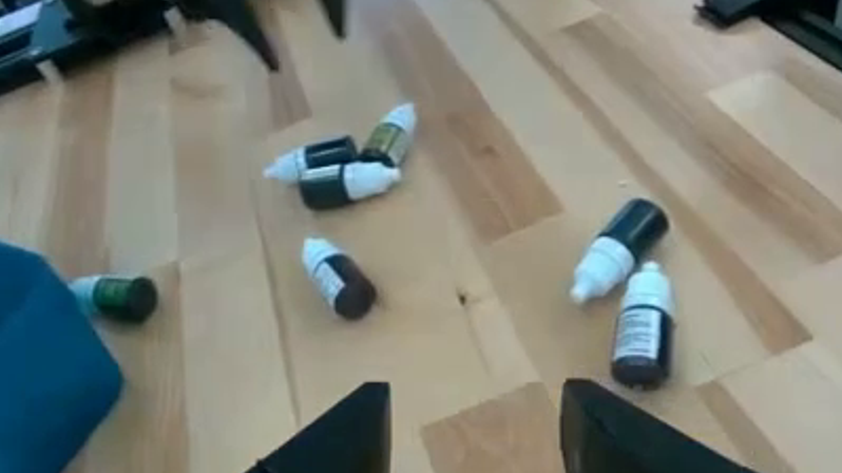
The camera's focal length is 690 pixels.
How far should the jaws open to grab the dark bottle seen at x=640, y=355? No need to be exact.
Around 2 cm across.

distance camera the dark bottle seen at x=640, y=355
No need to be exact.
It's 22 cm away.

Estimate the distance from the camera to the white cap seen at x=604, y=269. No need to be exact.
I'd estimate 25 cm.

